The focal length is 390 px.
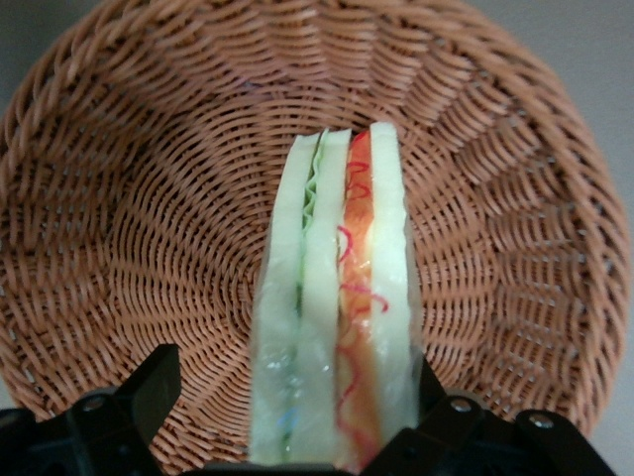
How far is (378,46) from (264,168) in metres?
0.081

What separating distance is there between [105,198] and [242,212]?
75 millimetres

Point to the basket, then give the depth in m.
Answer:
[120,219], 0.214 m

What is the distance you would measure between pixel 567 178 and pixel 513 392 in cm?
10.7

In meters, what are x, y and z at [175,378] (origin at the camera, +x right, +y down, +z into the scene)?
(-0.053, 0.050, 0.142)

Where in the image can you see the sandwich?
(334, 317)

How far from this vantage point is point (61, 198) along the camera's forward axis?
19.1 centimetres

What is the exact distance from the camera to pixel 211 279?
0.720 ft

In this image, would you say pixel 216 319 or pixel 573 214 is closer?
pixel 573 214

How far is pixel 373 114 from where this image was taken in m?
0.184

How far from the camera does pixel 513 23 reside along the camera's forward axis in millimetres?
185

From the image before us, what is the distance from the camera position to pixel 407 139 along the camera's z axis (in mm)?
185

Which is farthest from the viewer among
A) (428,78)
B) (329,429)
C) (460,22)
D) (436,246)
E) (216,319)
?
(216,319)

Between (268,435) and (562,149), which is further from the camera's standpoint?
(562,149)

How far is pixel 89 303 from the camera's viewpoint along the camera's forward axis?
22.4 cm

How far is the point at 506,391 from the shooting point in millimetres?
191

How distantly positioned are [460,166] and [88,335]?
0.227 m

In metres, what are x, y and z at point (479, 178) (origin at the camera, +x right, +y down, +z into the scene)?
(0.075, -0.031, 0.179)

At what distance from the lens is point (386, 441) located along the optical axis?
0.103 meters
